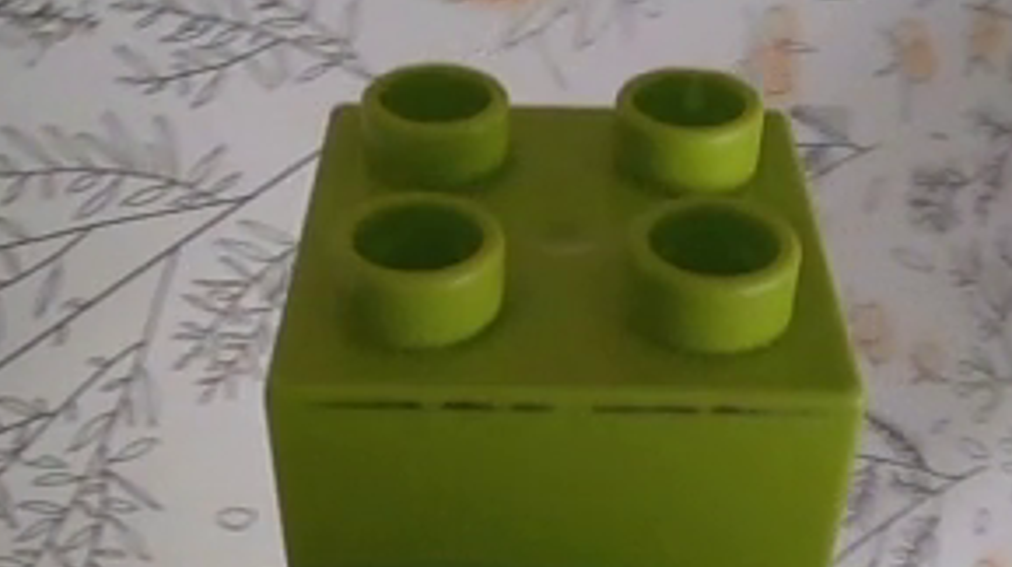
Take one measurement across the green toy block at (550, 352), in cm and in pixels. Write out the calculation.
Real size ≈ 3.1 cm
Edges: (278, 348), (853, 357)
Size in the image = √((853 - 278)² + (357 - 348)²) = 575 px
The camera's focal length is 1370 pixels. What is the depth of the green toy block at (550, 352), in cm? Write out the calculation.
Distance = focal length · real size / size in the image = 1370 · 3.1 / 575 = 7.4 cm
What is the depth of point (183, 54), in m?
0.223
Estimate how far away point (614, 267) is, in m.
0.080
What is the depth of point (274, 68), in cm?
23.2
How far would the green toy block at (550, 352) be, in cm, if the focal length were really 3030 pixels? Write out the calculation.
Distance = focal length · real size / size in the image = 3030 · 3.1 / 575 = 16.3 cm
